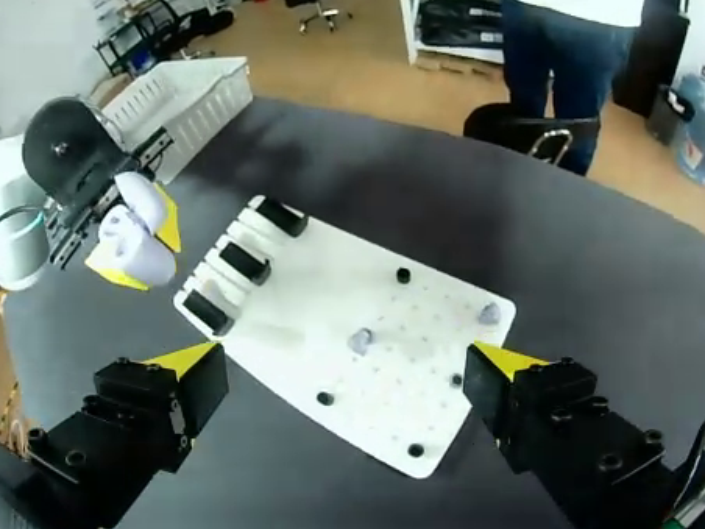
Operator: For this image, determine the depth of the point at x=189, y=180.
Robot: approx. 16.8 inches
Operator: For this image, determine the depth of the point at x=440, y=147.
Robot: approx. 14.0 inches
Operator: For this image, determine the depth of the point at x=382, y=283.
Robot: approx. 11.2 inches
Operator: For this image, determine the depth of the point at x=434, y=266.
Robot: approx. 11.4 inches
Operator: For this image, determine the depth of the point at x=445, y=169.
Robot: approx. 13.4 inches
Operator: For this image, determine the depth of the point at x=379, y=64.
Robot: approx. 70.4 inches
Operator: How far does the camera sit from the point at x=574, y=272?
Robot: approx. 10.0 inches
